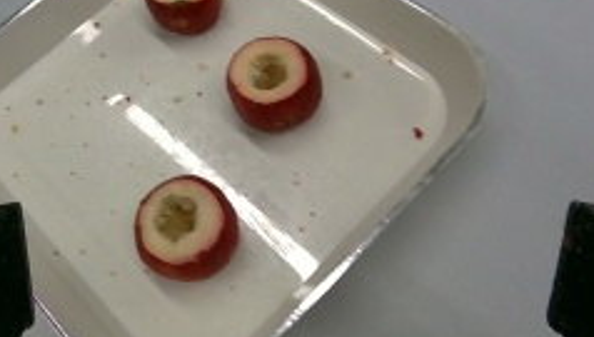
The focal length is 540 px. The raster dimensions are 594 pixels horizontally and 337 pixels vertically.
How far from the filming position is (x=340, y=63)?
0.195 m

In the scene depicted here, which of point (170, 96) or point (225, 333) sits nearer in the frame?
point (225, 333)

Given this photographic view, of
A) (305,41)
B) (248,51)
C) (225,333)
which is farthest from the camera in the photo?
(305,41)

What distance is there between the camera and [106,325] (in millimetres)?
157

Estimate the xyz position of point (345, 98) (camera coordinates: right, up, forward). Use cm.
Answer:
(1.6, 2.4, 18.9)

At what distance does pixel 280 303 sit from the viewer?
6.24 inches

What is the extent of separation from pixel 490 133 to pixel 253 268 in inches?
3.50

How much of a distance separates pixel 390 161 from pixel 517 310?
0.186 ft

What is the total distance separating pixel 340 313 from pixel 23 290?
0.329 ft

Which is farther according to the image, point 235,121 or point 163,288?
point 235,121

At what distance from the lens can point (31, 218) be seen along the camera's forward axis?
174 mm

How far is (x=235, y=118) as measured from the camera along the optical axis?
0.613ft

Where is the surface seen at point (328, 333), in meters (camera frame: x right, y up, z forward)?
(0.009, -0.048, 0.158)

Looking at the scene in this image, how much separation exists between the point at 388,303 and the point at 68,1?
0.160 m

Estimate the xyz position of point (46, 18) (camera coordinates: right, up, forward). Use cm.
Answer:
(-9.6, 5.7, 19.9)

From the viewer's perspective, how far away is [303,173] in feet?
0.581

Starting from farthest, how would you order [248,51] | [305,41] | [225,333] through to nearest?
[305,41] → [248,51] → [225,333]

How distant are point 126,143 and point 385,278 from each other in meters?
0.097

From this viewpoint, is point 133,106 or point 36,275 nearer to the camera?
point 36,275

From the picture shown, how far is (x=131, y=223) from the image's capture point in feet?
0.562

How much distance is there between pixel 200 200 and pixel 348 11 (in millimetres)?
94

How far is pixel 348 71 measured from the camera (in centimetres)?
19.4

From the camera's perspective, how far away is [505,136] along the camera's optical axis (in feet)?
0.604
